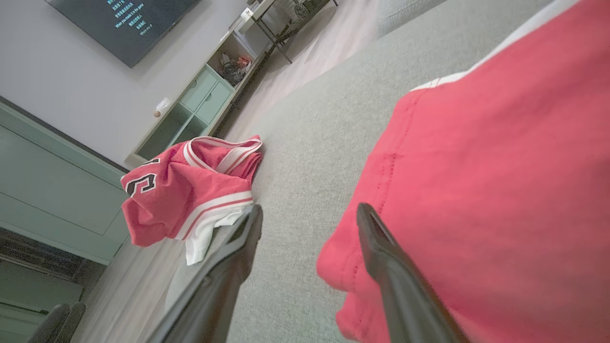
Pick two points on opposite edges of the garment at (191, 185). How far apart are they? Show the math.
True span: about 17.3 cm
Edge pixels: (191, 140), (193, 263)
Span in the image = sqrt((193 - 191)^2 + (263 - 140)^2) = 123 px
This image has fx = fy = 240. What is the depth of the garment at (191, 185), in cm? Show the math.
Distance from the camera = focal length * true span / span in the image = 240 * 17.3 / 123 = 33.8 cm
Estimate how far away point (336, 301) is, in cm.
15.5
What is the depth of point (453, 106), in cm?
10.8
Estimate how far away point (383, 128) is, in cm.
20.1
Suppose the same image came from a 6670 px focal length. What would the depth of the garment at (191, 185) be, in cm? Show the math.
Distance from the camera = focal length * true span / span in the image = 6670 * 17.3 / 123 = 938.1 cm
